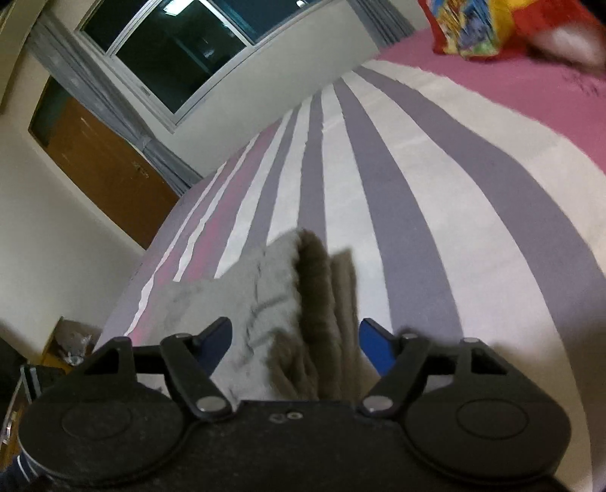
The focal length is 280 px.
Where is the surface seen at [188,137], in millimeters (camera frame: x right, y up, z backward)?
(-745, 823, -1789)

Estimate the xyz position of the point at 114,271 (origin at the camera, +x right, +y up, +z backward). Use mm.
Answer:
(-1501, -164, -2011)

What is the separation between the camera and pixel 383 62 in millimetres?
709

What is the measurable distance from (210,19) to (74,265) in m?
2.068

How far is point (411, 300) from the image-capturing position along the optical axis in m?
0.179

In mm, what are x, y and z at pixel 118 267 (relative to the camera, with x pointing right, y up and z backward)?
(-1492, -134, -2054)

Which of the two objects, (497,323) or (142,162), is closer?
(497,323)

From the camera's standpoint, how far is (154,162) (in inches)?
69.88

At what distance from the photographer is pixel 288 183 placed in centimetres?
46.9

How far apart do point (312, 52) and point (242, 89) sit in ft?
1.703

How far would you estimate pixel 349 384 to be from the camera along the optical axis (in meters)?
0.167

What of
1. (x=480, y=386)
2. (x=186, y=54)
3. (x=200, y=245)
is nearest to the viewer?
(x=480, y=386)

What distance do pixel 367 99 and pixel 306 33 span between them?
132.4 cm

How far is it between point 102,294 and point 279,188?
6.795ft

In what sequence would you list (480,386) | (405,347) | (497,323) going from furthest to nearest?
1. (497,323)
2. (405,347)
3. (480,386)

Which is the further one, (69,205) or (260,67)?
(69,205)

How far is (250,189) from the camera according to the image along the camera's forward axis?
598 millimetres

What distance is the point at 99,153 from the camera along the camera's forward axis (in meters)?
1.698

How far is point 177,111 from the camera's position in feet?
5.603

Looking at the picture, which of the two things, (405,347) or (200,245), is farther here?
(200,245)

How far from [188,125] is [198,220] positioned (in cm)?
136.5

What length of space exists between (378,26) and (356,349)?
5.903ft

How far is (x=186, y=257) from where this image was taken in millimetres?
600
